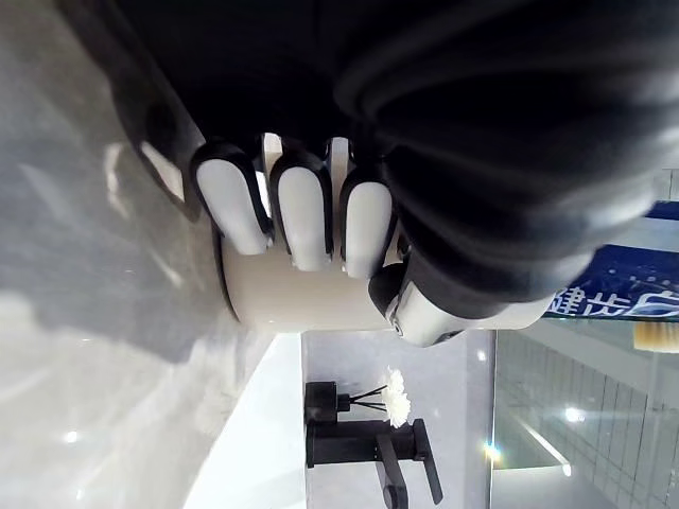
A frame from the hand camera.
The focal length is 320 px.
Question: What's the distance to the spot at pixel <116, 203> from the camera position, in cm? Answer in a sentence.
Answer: The distance from the camera to the spot at pixel <116, 203> is 8.2cm.

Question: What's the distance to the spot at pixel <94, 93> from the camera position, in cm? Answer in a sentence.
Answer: The distance from the camera to the spot at pixel <94, 93> is 7.3cm.

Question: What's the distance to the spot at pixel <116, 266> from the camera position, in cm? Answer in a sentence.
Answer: The distance from the camera to the spot at pixel <116, 266> is 8.3cm.

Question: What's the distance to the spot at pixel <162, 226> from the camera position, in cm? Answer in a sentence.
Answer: The distance from the camera to the spot at pixel <162, 226> is 10.1cm.

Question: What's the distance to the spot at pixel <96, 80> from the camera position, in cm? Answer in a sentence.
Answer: The distance from the camera to the spot at pixel <96, 80> is 7.3cm.

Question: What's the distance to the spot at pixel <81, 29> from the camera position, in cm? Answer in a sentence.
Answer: The distance from the camera to the spot at pixel <81, 29> is 6.7cm.

